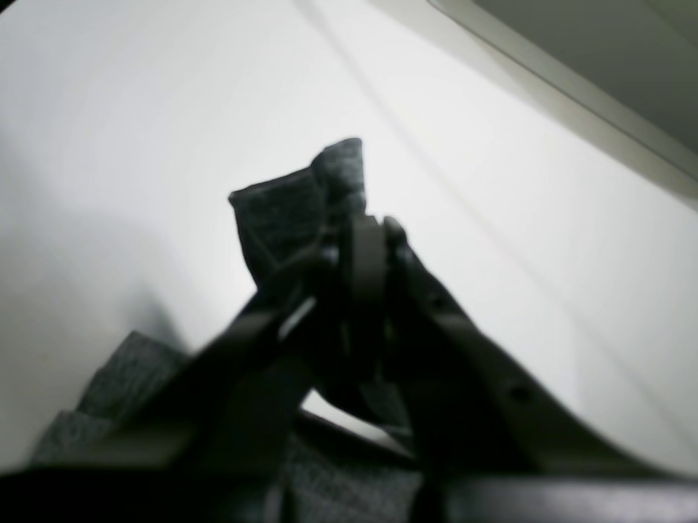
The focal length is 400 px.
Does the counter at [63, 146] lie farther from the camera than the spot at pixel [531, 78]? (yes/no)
no
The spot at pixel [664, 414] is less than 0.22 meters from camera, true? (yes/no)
no
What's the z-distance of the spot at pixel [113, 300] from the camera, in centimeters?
23 centimeters
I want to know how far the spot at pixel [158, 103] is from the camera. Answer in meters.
0.28 meters
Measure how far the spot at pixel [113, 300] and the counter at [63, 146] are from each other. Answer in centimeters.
11 centimeters
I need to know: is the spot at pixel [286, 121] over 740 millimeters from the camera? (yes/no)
no
